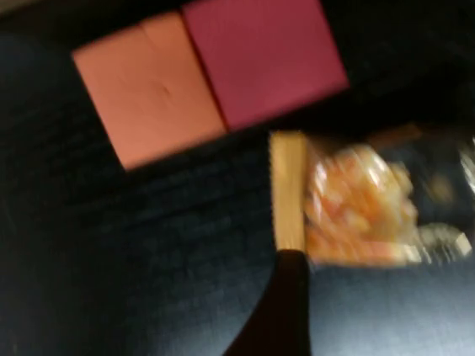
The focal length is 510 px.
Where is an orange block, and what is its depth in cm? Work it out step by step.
Position in the image: (147, 91)
Endpoints: (124, 31), (173, 152)
Size in pixels = sqrt((173 - 124)**2 + (152 - 31)**2) = 131 px
Actual size ~ 4.0 cm
Depth = focal length * actual size / size in pixels = 510 * 4.0 / 131 = 15.6 cm
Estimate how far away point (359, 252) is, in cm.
16.3
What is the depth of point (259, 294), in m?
0.203
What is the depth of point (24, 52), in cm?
19.9
